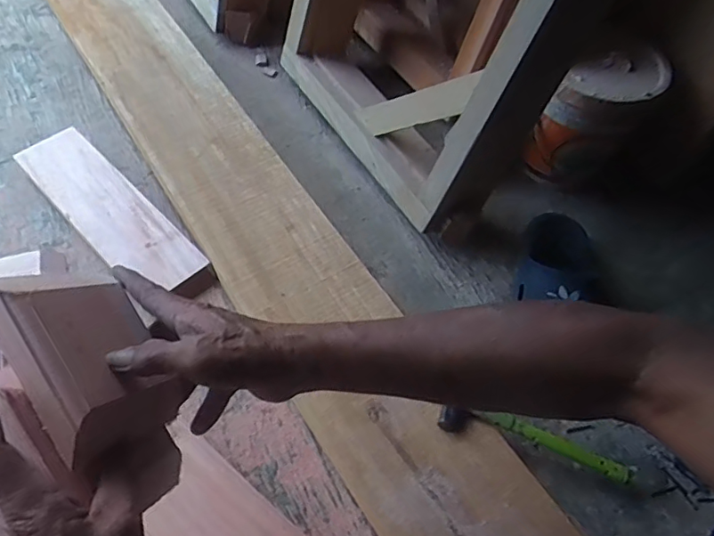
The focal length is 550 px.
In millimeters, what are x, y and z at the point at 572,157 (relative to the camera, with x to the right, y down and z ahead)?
(350, -180, 916)

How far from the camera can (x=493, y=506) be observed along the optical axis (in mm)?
635

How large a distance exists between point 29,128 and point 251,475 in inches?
29.19

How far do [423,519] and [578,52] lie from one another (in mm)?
693

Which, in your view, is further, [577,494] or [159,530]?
[577,494]

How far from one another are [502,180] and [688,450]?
0.72m

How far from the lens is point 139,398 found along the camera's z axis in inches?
15.10

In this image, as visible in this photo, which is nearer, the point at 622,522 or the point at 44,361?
the point at 44,361

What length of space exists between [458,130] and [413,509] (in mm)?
488

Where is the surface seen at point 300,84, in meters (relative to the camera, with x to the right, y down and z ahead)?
(-0.103, -0.332, 1.005)

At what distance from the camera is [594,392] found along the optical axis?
1.091 feet

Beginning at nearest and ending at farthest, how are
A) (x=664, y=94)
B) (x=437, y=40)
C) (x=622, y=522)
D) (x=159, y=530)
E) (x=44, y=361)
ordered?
(x=44, y=361)
(x=159, y=530)
(x=622, y=522)
(x=664, y=94)
(x=437, y=40)

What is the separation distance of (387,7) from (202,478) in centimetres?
97.8

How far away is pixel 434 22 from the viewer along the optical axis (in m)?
1.06

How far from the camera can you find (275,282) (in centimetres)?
78.7

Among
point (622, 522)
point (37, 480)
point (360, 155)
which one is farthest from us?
point (360, 155)

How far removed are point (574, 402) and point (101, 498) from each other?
30.0 centimetres

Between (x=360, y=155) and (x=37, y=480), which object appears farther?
(x=360, y=155)

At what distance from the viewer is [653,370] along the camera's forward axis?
31.0cm

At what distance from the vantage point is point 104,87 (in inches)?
39.11

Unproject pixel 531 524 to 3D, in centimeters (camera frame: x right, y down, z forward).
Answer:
(19.9, 29.4, 62.6)

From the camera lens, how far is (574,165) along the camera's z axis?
3.038 ft

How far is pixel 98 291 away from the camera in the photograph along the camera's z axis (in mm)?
399
